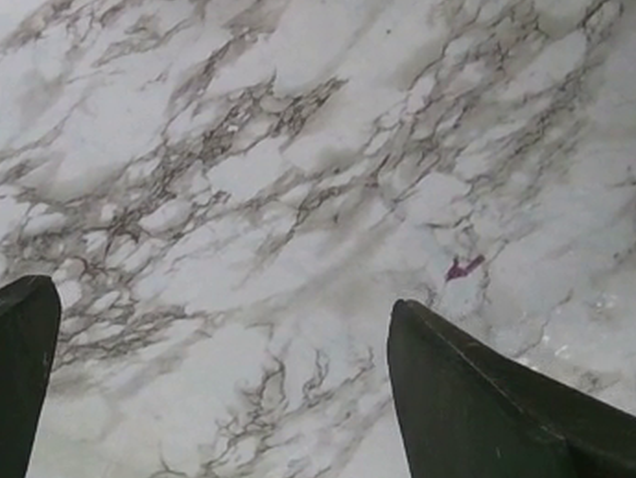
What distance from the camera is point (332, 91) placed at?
53.5 centimetres

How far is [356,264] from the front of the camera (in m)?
0.473

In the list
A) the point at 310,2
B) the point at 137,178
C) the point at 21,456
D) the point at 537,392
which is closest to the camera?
the point at 537,392

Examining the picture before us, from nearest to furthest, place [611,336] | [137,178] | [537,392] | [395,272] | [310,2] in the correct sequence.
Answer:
[537,392]
[611,336]
[395,272]
[137,178]
[310,2]

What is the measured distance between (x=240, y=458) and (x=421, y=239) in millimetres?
177

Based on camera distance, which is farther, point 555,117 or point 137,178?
point 137,178

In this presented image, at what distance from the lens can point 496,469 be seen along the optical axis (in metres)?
0.102

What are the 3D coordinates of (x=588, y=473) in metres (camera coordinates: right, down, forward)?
(0.028, 0.024, 0.079)

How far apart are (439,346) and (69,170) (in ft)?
1.569

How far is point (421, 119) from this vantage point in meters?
0.511

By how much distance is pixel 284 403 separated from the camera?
44.2cm

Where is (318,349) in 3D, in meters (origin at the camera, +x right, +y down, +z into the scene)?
(-0.001, 0.068, 0.453)

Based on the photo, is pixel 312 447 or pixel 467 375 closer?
pixel 467 375

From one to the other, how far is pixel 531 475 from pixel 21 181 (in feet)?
1.765

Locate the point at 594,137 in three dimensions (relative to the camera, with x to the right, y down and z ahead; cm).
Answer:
(17.5, -6.5, 48.1)

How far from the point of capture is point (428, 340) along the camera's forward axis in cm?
13.5

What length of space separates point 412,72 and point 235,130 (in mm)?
135

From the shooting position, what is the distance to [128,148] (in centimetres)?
54.9

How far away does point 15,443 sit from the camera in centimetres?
12.8

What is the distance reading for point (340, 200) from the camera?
49.5 cm

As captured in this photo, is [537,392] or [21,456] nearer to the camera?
[537,392]

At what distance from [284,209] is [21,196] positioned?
217 millimetres

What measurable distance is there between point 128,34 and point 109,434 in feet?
1.106
